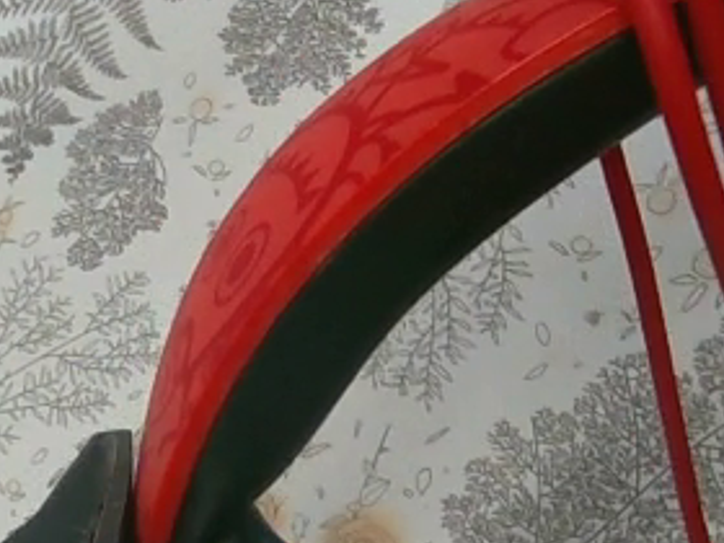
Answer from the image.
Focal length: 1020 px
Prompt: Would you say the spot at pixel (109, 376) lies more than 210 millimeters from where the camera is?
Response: yes

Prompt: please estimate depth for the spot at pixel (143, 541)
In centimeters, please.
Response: Depth: 10.4 centimeters.

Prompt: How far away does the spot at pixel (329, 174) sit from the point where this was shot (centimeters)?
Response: Roughly 10.0 centimeters.

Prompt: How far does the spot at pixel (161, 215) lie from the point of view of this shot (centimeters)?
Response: Approximately 38.6 centimeters.

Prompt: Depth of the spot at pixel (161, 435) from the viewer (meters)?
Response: Approximately 0.107 meters.

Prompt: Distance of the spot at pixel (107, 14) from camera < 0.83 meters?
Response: yes

